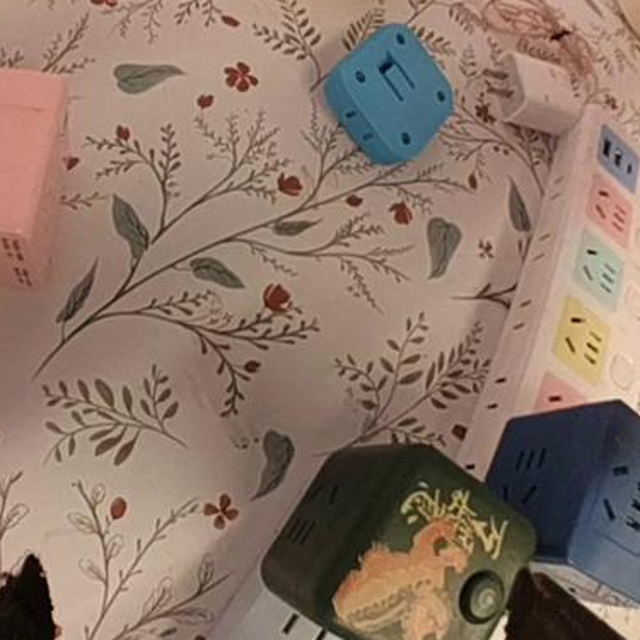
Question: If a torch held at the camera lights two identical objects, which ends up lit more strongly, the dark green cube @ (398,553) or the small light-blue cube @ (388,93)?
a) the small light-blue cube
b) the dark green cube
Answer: b

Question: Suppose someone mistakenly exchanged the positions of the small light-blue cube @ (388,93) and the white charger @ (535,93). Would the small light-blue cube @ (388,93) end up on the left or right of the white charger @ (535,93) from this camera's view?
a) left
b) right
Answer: b

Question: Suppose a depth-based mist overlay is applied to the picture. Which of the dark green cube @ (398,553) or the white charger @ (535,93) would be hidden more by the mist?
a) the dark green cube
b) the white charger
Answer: b

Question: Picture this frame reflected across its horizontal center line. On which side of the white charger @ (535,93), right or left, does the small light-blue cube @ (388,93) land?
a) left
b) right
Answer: a

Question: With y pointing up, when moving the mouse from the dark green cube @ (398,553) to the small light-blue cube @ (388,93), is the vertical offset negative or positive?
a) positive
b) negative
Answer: a

